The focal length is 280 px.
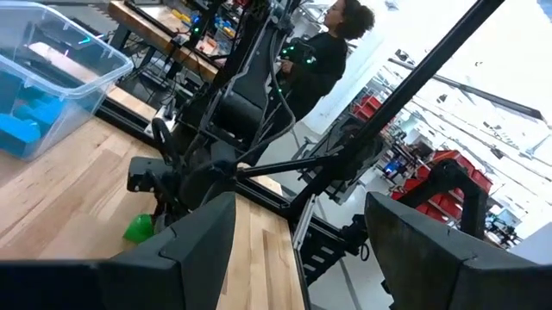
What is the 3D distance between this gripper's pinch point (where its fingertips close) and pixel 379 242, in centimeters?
3.0

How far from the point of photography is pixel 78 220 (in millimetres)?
401

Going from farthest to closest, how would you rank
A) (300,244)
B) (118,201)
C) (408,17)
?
(408,17) → (300,244) → (118,201)

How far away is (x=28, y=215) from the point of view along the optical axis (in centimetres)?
36.4

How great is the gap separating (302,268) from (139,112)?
1.849 feet

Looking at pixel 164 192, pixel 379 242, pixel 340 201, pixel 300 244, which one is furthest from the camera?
pixel 340 201

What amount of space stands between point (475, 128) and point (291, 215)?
474.9cm

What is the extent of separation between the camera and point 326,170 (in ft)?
2.410

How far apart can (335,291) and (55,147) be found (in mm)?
2204

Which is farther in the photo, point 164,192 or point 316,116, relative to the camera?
point 316,116

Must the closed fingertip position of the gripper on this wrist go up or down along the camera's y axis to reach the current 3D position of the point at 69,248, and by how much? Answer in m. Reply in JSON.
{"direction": "down", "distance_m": 0.101}

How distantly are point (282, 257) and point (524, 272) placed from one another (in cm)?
64.2

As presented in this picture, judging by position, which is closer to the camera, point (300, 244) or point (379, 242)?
point (379, 242)

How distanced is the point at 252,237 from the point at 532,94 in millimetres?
4834

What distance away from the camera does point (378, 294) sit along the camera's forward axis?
8.485 feet

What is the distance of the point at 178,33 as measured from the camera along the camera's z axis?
164.7 centimetres

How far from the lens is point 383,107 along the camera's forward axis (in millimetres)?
671

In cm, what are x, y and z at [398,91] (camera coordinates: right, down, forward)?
(28.2, -15.5, 65.4)

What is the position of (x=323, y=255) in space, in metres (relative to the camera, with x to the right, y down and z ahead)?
(0.142, 0.302, 0.860)

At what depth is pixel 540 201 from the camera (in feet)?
12.320

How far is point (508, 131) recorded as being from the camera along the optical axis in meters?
4.073

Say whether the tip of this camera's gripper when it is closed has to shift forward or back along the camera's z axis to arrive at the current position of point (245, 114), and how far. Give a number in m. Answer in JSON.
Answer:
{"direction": "forward", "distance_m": 0.281}

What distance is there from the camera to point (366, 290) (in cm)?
250.5

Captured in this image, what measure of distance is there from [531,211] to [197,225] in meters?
5.181

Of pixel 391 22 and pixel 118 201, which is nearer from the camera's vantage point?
pixel 118 201

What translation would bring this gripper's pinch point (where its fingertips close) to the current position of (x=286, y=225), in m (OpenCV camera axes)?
(0.015, 0.168, 0.665)

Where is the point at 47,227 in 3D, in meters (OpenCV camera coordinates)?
(-0.307, 0.094, 0.367)
